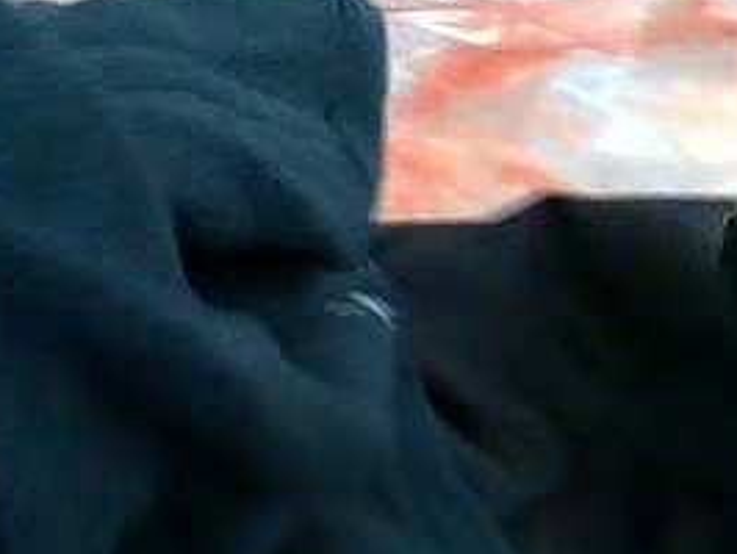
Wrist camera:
Input: Which is the closer of the two, the spot at (619,65) or the spot at (627,458)?
Output: The spot at (627,458).
Input: Quick one: depth of the spot at (383,369)? (in cm)
Output: 10.8 cm.
Input: Estimate the camera's range to the spot at (369,480). (in cm)
Output: 9.7 cm.
